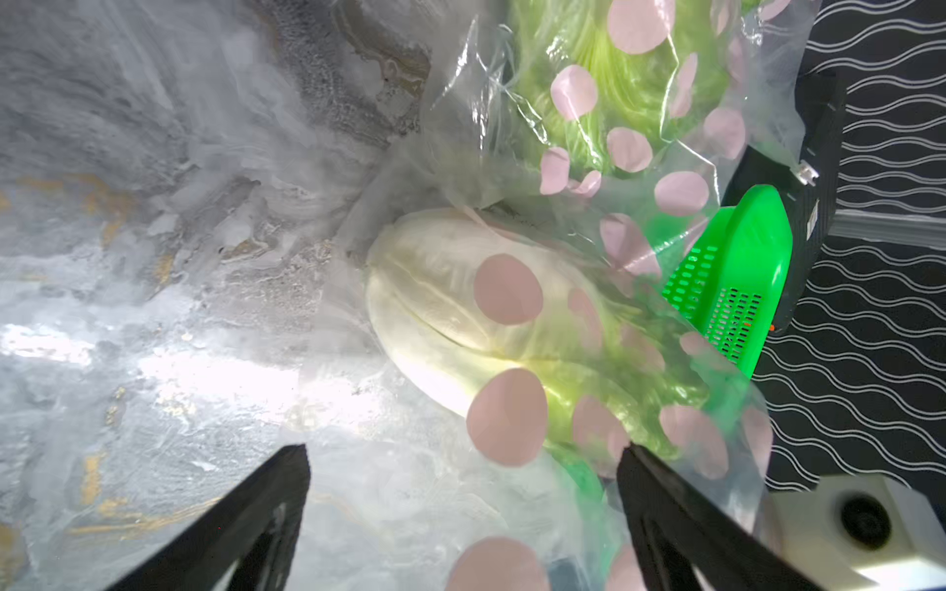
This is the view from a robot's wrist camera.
Q1. How far would the fingers have to move in a straight line to touch the green basket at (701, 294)? Measure in centimetres.
A1. Something like 28.8 cm.

